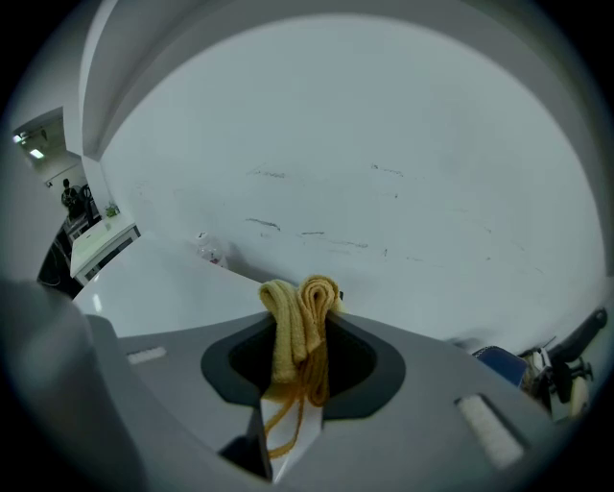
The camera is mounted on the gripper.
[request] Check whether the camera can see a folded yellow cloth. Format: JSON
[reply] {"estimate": true}
